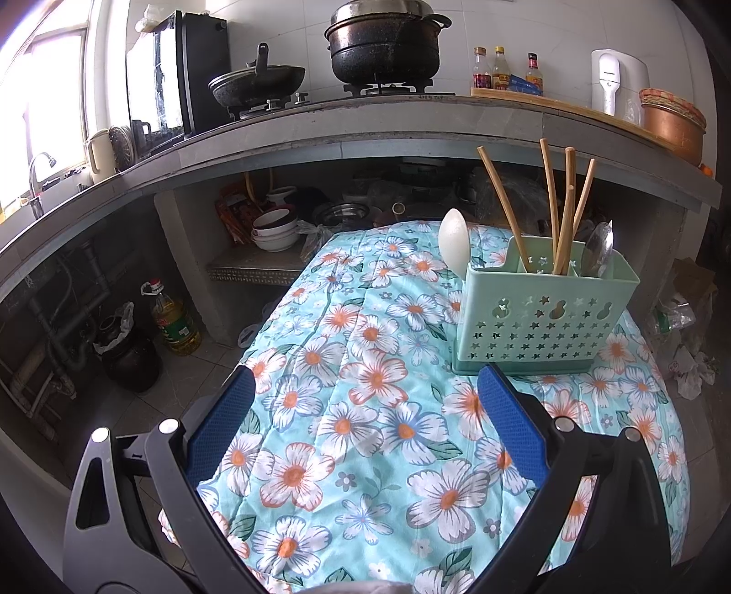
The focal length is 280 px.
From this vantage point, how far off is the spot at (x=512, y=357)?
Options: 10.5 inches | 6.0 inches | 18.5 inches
10.5 inches
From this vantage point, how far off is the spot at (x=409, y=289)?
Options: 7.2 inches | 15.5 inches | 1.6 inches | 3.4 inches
15.5 inches
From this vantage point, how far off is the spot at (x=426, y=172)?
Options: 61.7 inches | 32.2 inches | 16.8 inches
32.2 inches
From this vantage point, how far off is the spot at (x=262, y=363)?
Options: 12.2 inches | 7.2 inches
12.2 inches
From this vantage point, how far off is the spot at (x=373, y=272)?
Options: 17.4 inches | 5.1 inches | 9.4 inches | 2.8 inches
17.4 inches
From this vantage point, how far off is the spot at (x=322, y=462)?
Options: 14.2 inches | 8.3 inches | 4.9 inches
8.3 inches
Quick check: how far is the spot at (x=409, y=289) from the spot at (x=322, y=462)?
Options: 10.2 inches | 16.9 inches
10.2 inches
